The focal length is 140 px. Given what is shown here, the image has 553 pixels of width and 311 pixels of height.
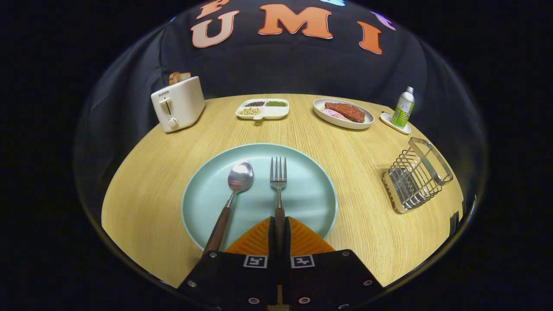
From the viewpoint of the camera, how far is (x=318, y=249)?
0.079 metres

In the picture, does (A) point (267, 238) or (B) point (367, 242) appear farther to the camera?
(B) point (367, 242)

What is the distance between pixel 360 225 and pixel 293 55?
76.6cm

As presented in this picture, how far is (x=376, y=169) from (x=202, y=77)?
0.903 metres

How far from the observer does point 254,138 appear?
31.4cm

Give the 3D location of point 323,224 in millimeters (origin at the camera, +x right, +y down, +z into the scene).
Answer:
(55, 91, 155)

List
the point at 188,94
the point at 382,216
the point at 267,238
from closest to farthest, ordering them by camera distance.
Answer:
the point at 267,238 < the point at 382,216 < the point at 188,94

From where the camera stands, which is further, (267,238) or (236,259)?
(267,238)

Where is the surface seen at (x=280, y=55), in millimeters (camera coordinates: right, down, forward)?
(3, -581, 495)

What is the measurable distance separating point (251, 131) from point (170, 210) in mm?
268

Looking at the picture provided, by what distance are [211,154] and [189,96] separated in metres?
0.234

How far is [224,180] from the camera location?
0.212 m

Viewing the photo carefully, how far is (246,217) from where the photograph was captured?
0.573 ft

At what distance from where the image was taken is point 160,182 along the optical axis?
0.657 ft

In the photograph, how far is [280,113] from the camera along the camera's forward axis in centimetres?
38.2

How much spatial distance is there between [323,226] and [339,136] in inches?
9.85

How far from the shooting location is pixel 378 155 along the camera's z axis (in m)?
0.271

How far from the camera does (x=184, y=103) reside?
0.303 m

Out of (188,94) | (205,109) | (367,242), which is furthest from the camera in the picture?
(205,109)

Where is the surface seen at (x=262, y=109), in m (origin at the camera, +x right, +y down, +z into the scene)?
(-0.054, -0.179, 0.394)

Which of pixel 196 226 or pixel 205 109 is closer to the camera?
pixel 196 226

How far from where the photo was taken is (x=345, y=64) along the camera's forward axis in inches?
19.47

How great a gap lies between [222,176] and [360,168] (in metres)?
0.252
